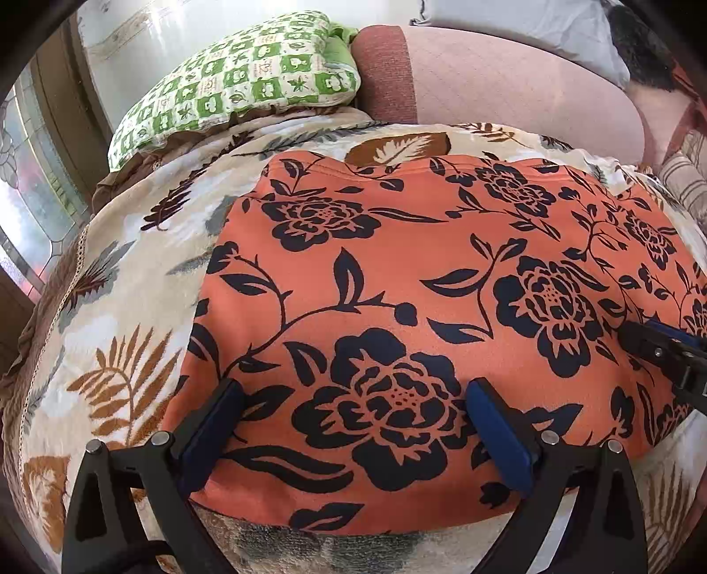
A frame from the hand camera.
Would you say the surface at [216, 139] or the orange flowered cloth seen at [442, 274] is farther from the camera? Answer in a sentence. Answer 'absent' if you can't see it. The surface at [216, 139] is deeper.
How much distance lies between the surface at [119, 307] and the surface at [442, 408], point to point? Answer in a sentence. It's about 259 mm.
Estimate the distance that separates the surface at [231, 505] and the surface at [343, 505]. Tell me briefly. Around 44 mm, point to point.
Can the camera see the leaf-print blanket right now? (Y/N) Y
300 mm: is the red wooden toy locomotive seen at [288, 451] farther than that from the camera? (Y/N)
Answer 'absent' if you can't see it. absent
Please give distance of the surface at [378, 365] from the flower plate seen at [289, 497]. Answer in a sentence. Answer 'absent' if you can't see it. absent
